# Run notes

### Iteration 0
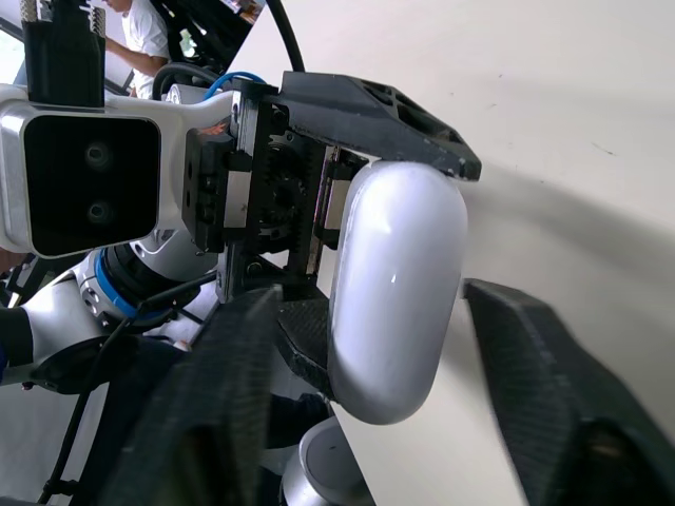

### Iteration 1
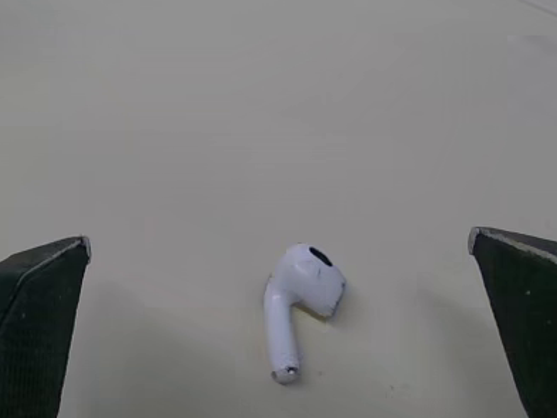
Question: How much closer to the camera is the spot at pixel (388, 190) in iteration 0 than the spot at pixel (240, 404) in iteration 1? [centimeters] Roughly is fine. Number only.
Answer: 4

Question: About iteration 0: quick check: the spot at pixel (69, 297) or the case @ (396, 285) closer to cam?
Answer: case @ (396, 285)

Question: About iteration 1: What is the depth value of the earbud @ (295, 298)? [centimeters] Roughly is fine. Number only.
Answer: 13

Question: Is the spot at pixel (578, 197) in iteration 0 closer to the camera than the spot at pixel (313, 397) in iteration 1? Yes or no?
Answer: no

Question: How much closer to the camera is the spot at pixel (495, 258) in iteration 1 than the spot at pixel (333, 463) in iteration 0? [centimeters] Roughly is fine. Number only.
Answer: 26

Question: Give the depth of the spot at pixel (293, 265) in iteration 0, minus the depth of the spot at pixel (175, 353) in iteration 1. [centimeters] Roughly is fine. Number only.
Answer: 3

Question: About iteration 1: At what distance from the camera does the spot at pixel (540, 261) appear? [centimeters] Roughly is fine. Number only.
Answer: 8

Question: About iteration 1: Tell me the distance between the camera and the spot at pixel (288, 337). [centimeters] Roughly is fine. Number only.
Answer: 13

